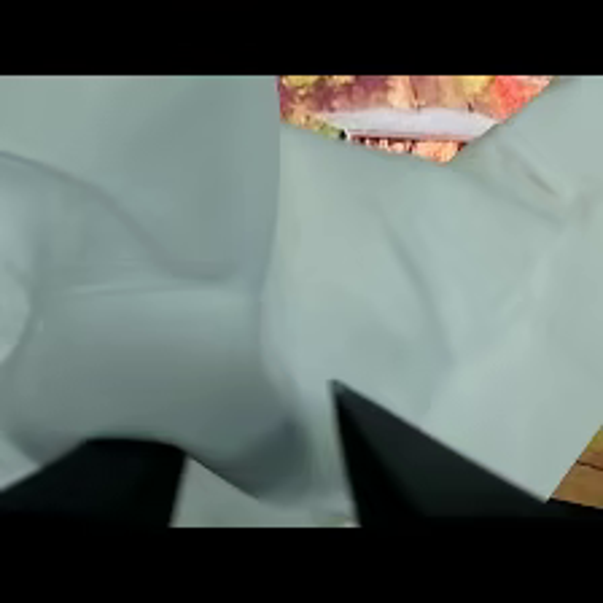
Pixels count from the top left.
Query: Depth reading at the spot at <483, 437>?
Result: 320mm.
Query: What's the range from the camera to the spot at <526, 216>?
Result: 313mm.
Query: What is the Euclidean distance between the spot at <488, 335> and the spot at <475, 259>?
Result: 39mm.
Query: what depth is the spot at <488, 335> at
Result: 315mm.
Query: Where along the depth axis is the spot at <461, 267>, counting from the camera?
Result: 310mm.
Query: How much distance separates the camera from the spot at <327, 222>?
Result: 297mm.
